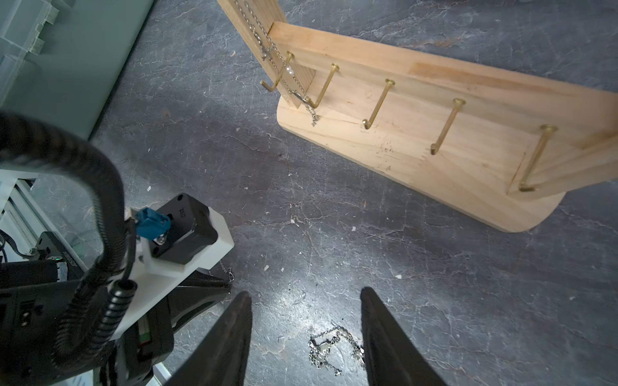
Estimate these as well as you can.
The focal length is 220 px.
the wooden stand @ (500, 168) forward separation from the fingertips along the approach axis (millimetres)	100
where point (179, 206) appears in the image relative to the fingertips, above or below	above
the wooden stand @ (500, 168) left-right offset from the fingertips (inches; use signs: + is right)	+6.2
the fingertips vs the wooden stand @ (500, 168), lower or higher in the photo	lower
